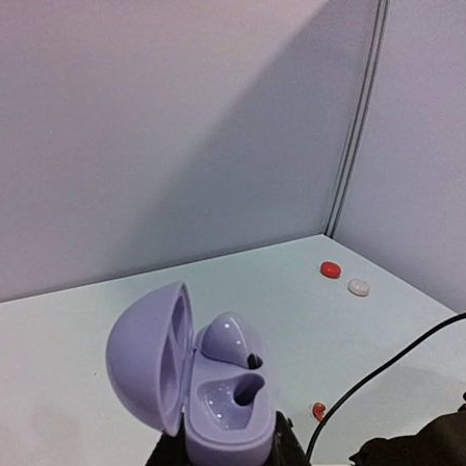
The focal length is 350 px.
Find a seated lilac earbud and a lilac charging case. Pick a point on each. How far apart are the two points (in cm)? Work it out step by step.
Seated lilac earbud: pixel (230, 340), depth ≈ 8.9 cm
Lilac charging case: pixel (162, 377), depth ≈ 7.0 cm
Offset in the image plane ≈ 1.5 cm
Depth offset = 8.9 - 7.0 = 1.9 cm
Straight-line distance = sqrt(offset in the image plane^2 + depth offset^2) = sqrt(1.5^2 + 1.9^2) = 2.4 cm
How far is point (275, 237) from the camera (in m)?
0.90
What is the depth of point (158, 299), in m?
0.09
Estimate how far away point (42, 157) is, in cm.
46.4
